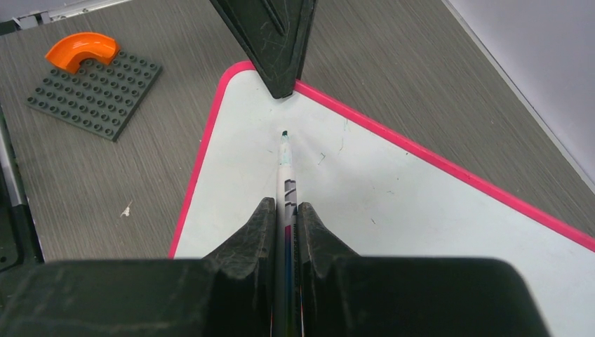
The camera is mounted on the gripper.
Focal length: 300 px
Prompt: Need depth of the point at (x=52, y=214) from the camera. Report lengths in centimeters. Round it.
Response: roughly 36 cm

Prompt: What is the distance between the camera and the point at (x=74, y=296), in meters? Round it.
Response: roughly 0.03 m

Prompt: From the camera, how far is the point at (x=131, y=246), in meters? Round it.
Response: roughly 0.36 m

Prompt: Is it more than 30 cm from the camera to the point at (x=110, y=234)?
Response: yes

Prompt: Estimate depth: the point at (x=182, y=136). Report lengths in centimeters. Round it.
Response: roughly 41 cm

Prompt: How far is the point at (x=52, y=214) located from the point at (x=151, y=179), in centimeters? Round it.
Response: roughly 12 cm

